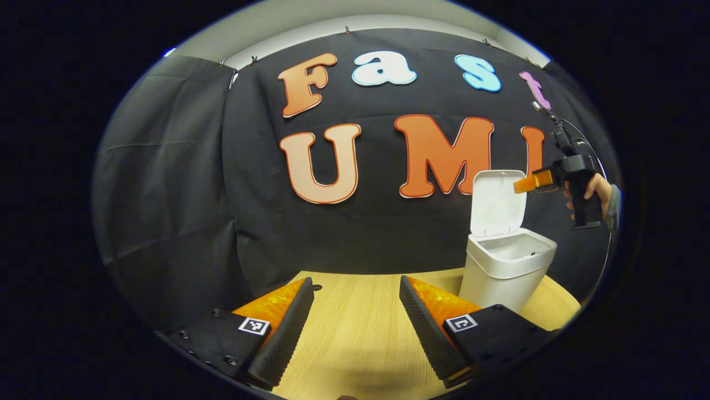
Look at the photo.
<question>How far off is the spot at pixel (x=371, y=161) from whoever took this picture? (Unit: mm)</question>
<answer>496 millimetres</answer>
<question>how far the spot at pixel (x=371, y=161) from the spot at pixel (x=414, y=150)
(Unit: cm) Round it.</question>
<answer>13 centimetres</answer>
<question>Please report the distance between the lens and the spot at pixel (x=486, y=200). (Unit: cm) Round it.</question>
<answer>32 centimetres</answer>
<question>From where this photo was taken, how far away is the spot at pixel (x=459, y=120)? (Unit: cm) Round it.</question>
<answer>40 centimetres</answer>
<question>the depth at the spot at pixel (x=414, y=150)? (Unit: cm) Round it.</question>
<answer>45 centimetres</answer>
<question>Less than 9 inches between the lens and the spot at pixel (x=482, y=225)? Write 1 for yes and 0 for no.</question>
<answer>0</answer>
